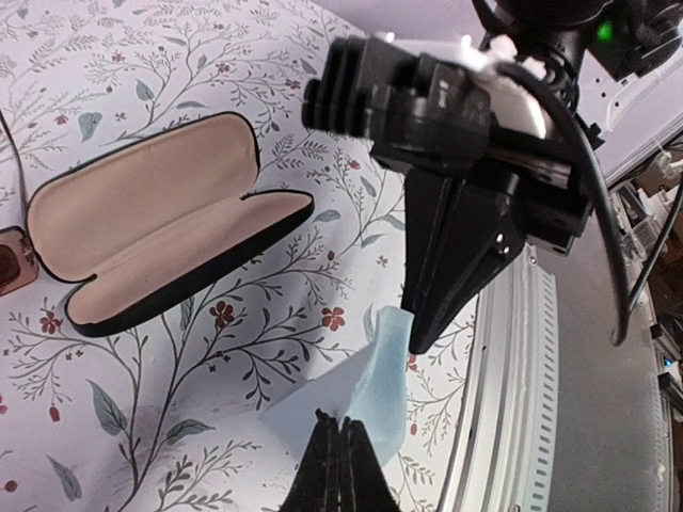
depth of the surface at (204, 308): 203 millimetres
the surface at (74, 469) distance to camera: 125 millimetres
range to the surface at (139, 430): 153 millimetres
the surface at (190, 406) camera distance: 172 millimetres
